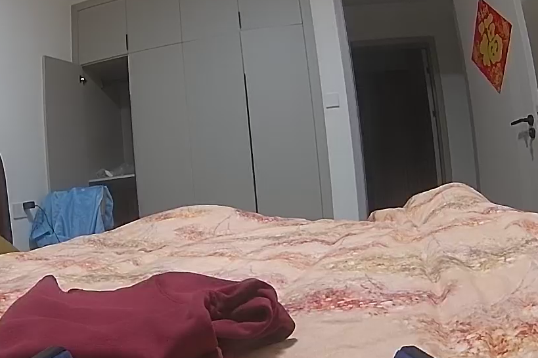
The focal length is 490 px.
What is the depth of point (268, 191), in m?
3.210
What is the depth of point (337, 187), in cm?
312.9
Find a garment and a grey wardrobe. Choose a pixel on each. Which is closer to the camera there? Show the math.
Garment: pixel (159, 335), depth ≈ 36.1 cm
Grey wardrobe: pixel (221, 92), depth ≈ 323.3 cm
Compare the depths: 36.1 < 323.3
Closer: garment
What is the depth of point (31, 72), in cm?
296.3
